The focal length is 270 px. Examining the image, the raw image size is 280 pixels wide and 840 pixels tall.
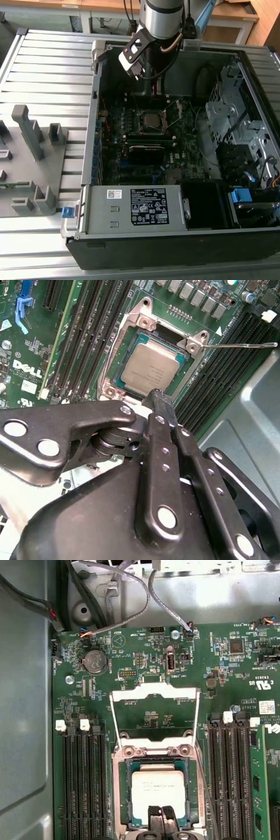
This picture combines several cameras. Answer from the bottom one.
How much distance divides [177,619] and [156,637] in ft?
0.17

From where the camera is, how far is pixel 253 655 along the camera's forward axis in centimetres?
22.8

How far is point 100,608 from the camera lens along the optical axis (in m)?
0.26

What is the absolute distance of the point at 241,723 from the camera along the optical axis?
20.9 centimetres

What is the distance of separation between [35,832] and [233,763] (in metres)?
0.17

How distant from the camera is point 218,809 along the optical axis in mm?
216

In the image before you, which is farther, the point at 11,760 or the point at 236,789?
the point at 236,789

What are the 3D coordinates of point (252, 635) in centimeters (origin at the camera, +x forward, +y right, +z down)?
(22.9, 9.7, -5.5)

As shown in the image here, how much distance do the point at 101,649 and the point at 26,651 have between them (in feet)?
0.21

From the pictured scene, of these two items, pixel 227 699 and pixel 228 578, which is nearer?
pixel 227 699

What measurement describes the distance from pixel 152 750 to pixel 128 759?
0.071 ft

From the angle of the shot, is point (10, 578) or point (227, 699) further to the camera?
point (227, 699)

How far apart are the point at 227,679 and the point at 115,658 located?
98 mm

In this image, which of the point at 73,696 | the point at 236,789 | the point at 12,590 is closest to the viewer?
the point at 12,590

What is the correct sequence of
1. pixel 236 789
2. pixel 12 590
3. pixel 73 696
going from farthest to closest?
1. pixel 73 696
2. pixel 236 789
3. pixel 12 590

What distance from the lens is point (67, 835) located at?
0.22 meters

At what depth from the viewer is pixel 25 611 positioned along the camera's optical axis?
201mm

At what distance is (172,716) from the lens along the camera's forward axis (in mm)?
228

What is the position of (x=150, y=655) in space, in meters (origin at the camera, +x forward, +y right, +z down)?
(0.234, 0.009, -0.039)

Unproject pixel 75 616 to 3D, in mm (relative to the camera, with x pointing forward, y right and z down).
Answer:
(257, -62, -80)

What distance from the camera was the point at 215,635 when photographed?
0.23 metres

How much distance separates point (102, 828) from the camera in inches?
8.77

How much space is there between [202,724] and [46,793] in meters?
0.14
